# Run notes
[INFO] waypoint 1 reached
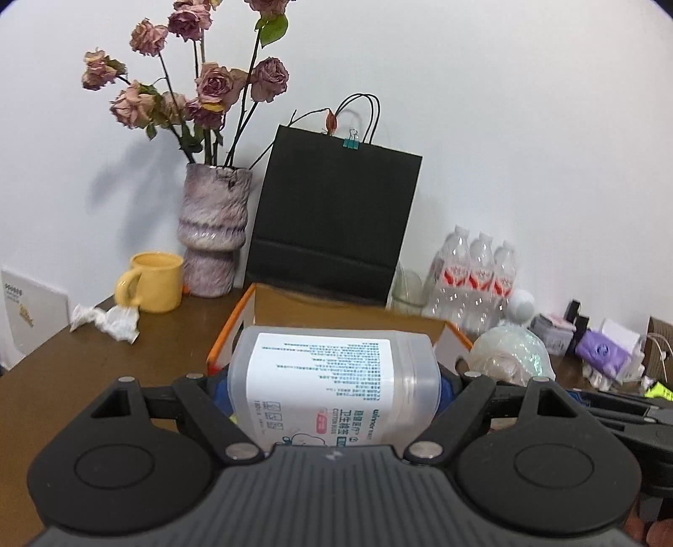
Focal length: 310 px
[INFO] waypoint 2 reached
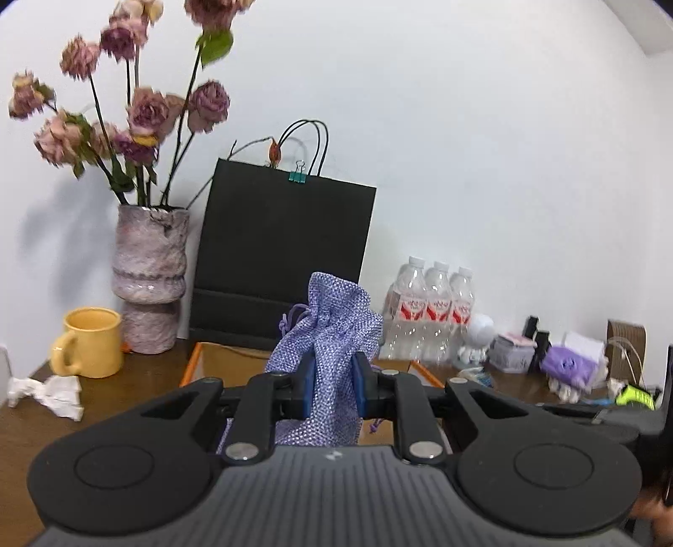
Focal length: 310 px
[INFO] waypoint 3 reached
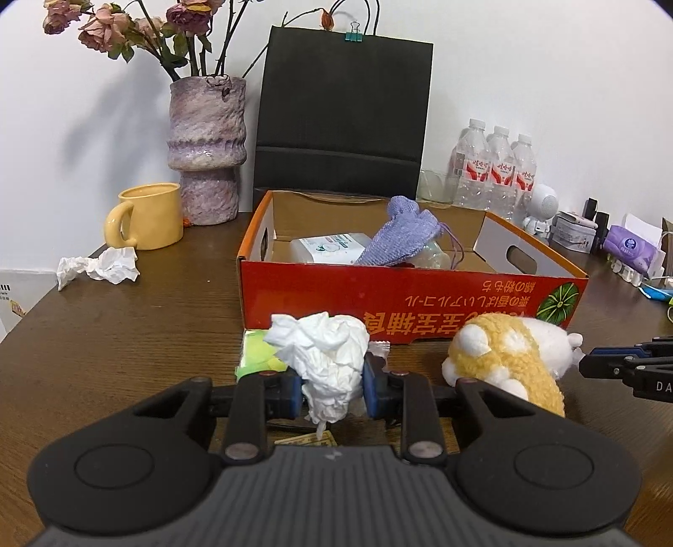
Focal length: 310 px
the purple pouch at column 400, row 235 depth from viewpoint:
23.2 cm
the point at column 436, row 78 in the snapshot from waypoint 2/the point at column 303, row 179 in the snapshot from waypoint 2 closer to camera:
the point at column 303, row 179 in the snapshot from waypoint 2
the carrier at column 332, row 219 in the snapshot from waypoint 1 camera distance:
52.0 cm
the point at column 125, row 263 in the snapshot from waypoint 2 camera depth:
39.9 cm
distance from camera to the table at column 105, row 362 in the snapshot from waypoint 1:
30.5 cm
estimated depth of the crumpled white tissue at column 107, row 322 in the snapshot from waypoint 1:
35.9 cm
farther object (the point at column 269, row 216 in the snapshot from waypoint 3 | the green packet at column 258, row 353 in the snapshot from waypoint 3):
the point at column 269, row 216 in the snapshot from waypoint 3
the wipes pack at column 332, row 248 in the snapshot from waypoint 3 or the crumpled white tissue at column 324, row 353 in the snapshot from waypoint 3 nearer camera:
the crumpled white tissue
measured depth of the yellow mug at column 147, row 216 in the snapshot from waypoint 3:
35.6 cm
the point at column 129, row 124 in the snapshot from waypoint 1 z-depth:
34.6 cm
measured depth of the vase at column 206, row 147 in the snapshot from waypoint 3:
40.8 cm
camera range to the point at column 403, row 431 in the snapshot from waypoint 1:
10.5 cm
